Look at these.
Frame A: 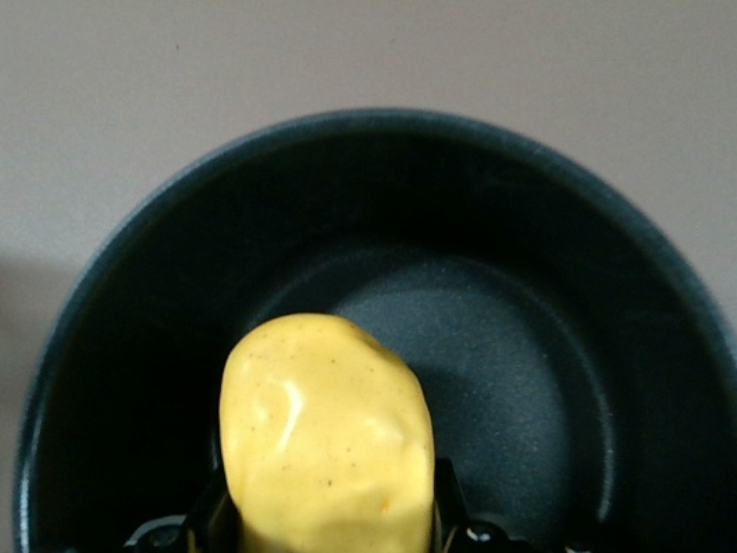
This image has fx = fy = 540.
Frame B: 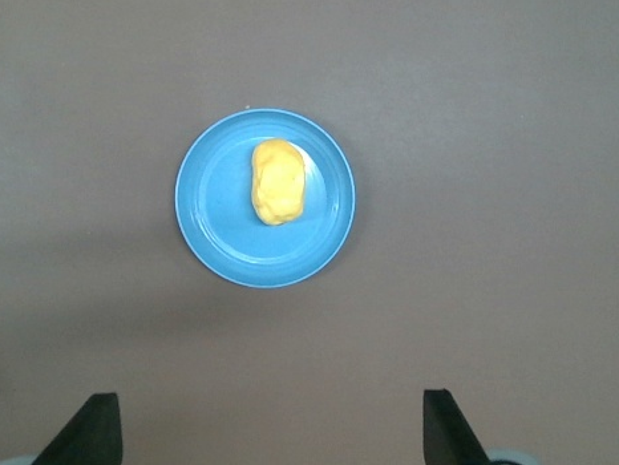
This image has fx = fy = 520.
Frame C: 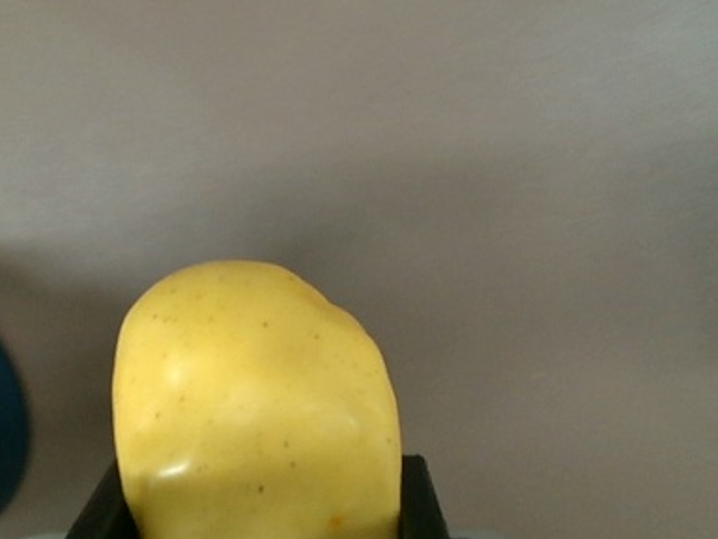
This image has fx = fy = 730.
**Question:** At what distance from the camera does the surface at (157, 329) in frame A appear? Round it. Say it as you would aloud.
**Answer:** Sixteen centimetres.

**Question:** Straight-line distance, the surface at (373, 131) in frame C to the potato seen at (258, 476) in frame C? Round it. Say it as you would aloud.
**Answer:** Twenty-two centimetres.

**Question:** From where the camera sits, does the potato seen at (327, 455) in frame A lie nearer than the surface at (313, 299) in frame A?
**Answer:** Yes.

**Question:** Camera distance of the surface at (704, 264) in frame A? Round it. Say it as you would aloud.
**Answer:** Nineteen centimetres.

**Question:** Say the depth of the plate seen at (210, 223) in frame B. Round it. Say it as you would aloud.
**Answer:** Fifty-eight centimetres.

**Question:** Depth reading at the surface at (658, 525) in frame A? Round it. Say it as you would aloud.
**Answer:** Fourteen centimetres.

